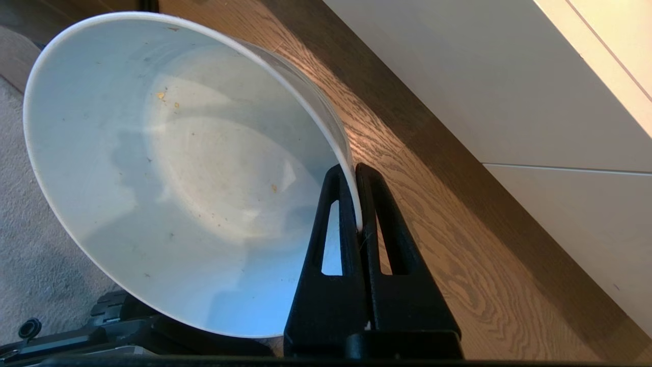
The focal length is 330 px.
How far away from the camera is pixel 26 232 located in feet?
1.989

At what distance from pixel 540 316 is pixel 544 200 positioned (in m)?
0.397

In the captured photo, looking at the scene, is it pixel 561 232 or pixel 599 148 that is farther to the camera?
pixel 561 232

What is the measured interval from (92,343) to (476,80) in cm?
66.2

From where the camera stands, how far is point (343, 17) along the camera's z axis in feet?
1.690

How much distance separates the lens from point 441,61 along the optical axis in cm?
40.5

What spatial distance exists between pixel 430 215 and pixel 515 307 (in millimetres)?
298

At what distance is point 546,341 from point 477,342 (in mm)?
171

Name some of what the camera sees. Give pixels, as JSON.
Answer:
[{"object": "dish", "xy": [167, 183]}]

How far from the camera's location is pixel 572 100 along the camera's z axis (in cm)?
29.3

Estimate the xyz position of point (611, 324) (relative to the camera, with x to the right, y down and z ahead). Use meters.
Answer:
(0.669, 0.329, 0.759)

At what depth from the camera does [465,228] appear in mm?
696

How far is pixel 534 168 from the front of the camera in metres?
0.442

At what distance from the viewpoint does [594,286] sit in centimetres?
74.0

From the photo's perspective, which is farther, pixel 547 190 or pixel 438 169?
pixel 438 169

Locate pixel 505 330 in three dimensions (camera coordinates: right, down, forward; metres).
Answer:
(0.406, 0.331, 0.734)

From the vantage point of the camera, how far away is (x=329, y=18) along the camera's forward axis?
24.82 inches
